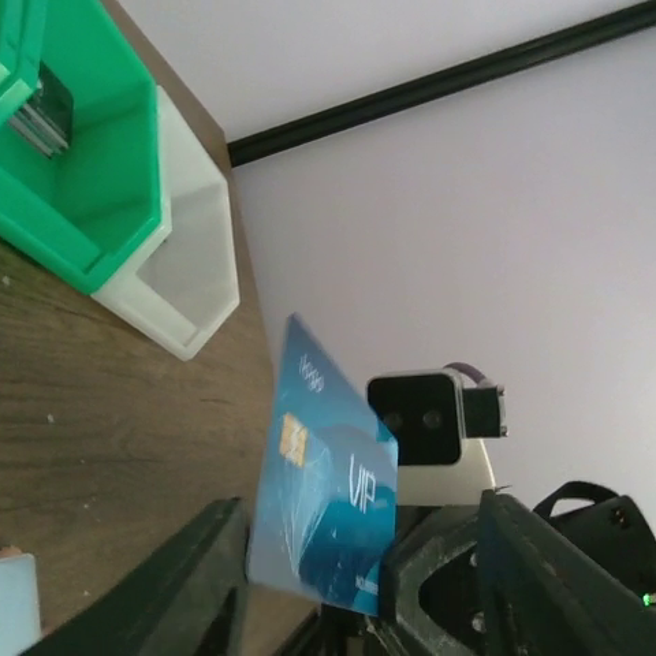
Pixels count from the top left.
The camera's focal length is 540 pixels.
To move the adjoining white bin seen at column 149, row 297 toward the frame edge it is already nearest, should the wrist yaw left or right?

right

Which side of centre, left or right, is the only one the part of the adjoining white bin seen at column 149, row 297 is present in?

left

